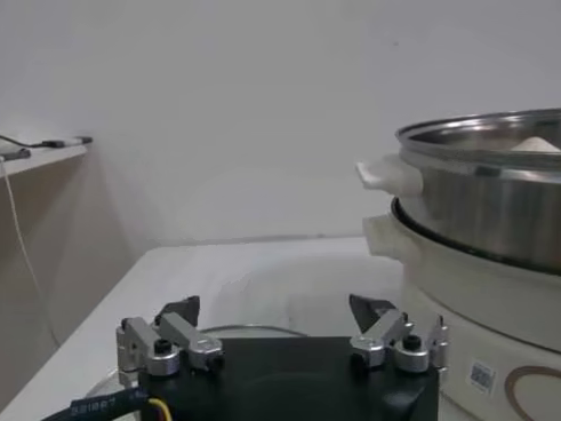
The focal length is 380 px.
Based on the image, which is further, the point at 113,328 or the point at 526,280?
the point at 113,328

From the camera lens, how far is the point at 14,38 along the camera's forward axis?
0.631 m

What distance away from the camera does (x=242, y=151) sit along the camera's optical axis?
67.2 centimetres

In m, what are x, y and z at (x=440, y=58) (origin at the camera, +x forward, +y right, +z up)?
(0.614, 0.253, 0.241)

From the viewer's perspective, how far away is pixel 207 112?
2.146ft

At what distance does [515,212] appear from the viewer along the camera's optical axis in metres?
0.238

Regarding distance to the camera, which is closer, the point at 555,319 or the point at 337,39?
the point at 555,319

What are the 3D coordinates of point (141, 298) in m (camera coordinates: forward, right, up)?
(0.533, -0.204, -0.127)

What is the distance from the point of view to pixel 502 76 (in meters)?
0.617

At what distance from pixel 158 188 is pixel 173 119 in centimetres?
13.2

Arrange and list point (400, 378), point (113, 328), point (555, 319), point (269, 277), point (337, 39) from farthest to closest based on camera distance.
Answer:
1. point (337, 39)
2. point (269, 277)
3. point (113, 328)
4. point (555, 319)
5. point (400, 378)

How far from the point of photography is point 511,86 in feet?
2.038

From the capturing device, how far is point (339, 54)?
61.8 centimetres

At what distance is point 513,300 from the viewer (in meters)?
0.257

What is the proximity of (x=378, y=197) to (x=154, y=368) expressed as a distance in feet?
1.933

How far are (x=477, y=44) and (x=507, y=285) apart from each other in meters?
0.492

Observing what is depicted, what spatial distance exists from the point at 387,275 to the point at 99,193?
1.778 feet
